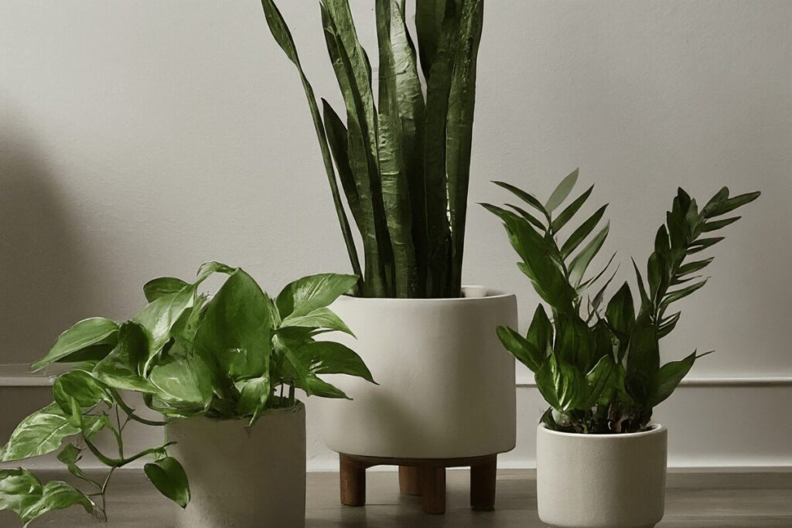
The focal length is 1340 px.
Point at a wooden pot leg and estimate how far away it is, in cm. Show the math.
Pixel: (483, 484)
Opposite edges: (481, 509), (487, 457)
Size in pixels = sqrt((487 - 481)^2 + (509 - 457)^2) = 52 px
True size ≈ 7.0 cm
Depth = focal length * true size / size in pixels = 1340 * 7.0 / 52 = 180.4 cm
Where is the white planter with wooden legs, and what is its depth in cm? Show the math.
Pixel: (426, 393)
Opposite edges: (363, 503), (464, 288)
Size in pixels = sqrt((464 - 363)^2 + (503 - 288)^2) = 238 px
True size ≈ 29.8 cm
Depth = focal length * true size / size in pixels = 1340 * 29.8 / 238 = 167.8 cm
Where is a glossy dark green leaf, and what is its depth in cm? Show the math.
Pixel: (79, 339)
Opposite edges: (31, 366), (114, 322)
Size in pixels = sqrt((114 - 31)^2 + (366 - 322)^2) = 94 px
True size ≈ 11.0 cm
Depth = focal length * true size / size in pixels = 1340 * 11.0 / 94 = 156.8 cm
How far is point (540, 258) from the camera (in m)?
1.534
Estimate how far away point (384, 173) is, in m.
1.730
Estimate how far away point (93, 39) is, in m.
2.077
